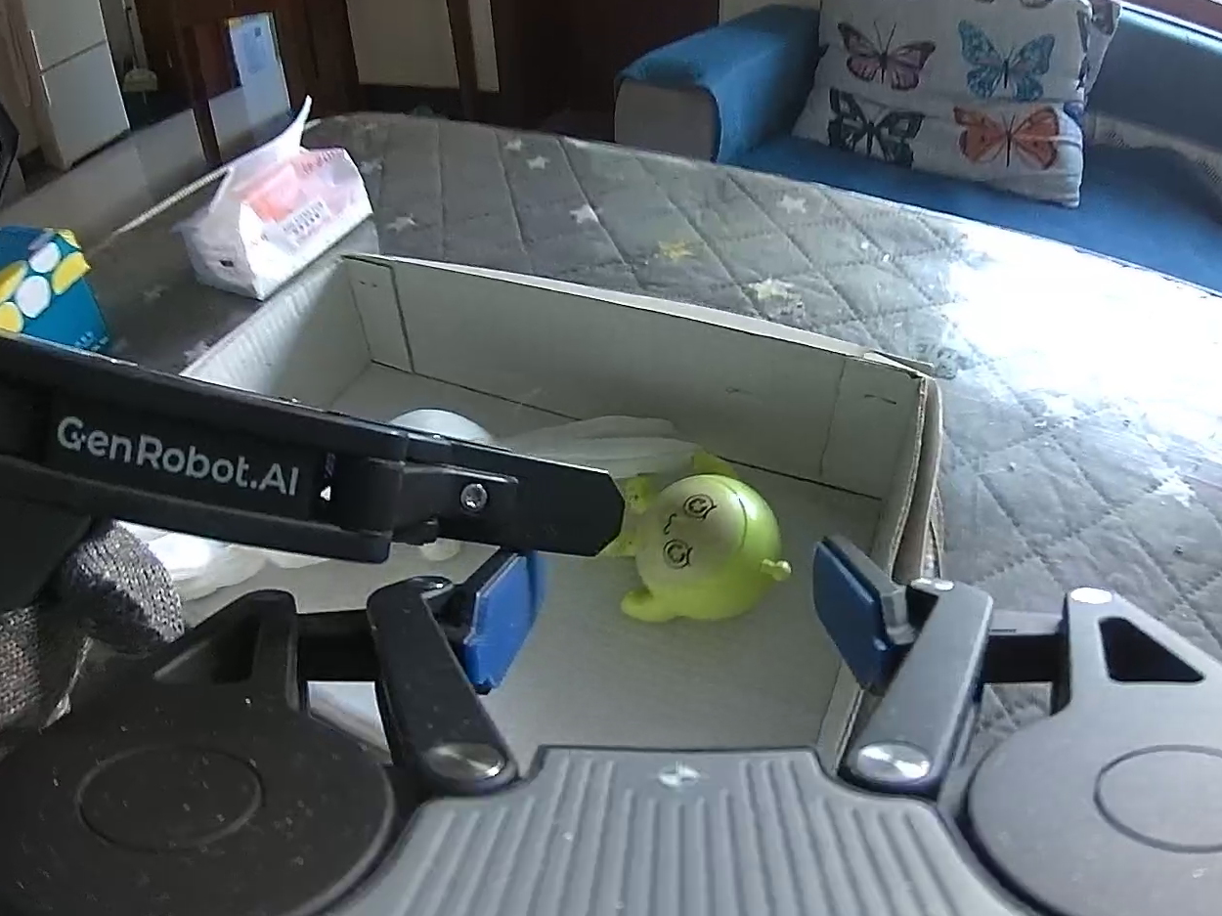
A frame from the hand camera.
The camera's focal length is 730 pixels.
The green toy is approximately 5.1 cm in width.
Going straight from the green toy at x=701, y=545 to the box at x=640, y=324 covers 10.1 cm.
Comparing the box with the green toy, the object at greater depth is the box.
